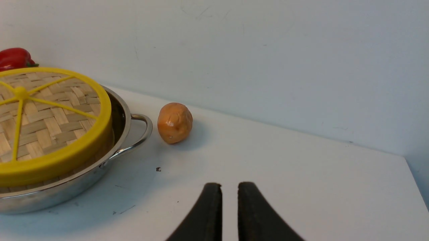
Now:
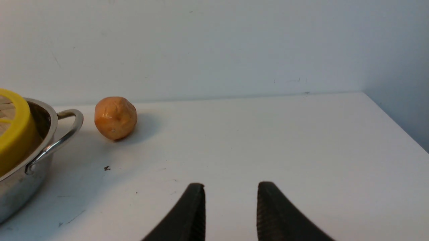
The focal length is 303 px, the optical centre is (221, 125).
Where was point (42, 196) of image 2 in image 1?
[104, 181]
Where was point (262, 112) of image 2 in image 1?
[302, 152]
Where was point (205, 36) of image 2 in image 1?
[271, 68]
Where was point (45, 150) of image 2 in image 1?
[118, 152]
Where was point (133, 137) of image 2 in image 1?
[185, 144]
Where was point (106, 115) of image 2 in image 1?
[168, 123]
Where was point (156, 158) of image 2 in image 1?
[199, 172]
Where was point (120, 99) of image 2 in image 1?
[183, 109]
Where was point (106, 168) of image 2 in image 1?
[157, 169]
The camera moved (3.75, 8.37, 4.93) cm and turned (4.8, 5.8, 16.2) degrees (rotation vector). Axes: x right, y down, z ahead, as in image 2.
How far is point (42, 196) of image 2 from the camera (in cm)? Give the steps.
In image 1: (104, 181)
Lens distortion: small
With the camera's turn undone = (104, 181) rotated by (-4.8, -5.8, -16.2) degrees = (90, 248)
Disparity in y = 248 − 196 = 52 px
Pixels from centre = 248 − 125 = 123 px
Depth = (focal length × move down − pixels from centre × move ahead) / disparity = (303 × 8.37 − 123 × 4.93) / 52 = (2536.11 − 606.39) / 52 = 1929.72 / 52 = 37.1 cm
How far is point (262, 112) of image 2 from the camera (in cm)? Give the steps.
In image 1: (302, 152)
Lens distortion: small
With the camera's turn undone = (302, 152) rotated by (-4.8, -5.8, -16.2) degrees = (279, 157)
Disparity in y = 157 − 112 = 45 px
Pixels from centre = 157 − 125 = 32 px
Depth = (focal length × move down − pixels from centre × move ahead) / disparity = (303 × 8.37 − 32 × 4.93) / 45 = (2536.11 − 157.76) / 45 = 2378.35 / 45 = 52.9 cm
